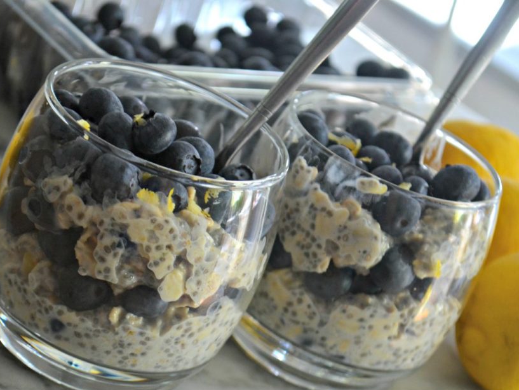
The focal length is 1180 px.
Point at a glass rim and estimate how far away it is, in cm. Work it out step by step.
Location: (186, 84)
Opposite edges: (49, 73), (287, 172)
Span in pixels = √((287 - 49)² + (172 - 73)²) = 258 px
Real span ≈ 7.4 cm
Distance = focal length × real span / span in pixels = 1180 × 7.4 / 258 = 33.8 cm
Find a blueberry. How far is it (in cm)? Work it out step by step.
Location: (81, 291)
Opposite edges: (58, 282), (108, 300)
Span in pixels = √((108 - 58)² + (300 - 282)²) = 53 px
Real span ≈ 1.5 cm
Distance = focal length × real span / span in pixels = 1180 × 1.5 / 53 = 33.4 cm
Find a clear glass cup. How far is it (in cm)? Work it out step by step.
Location: (122, 240)
Opposite edges: (72, 387), (181, 79)
Span in pixels = √((181 - 72)² + (387 - 79)²) = 327 px
Real span ≈ 9.0 cm
Distance = focal length × real span / span in pixels = 1180 × 9.0 / 327 = 32.5 cm
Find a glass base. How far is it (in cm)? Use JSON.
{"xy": [75, 366], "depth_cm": 33.8}
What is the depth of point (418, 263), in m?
0.359
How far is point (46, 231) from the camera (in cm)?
31.7
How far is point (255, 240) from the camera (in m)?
0.336
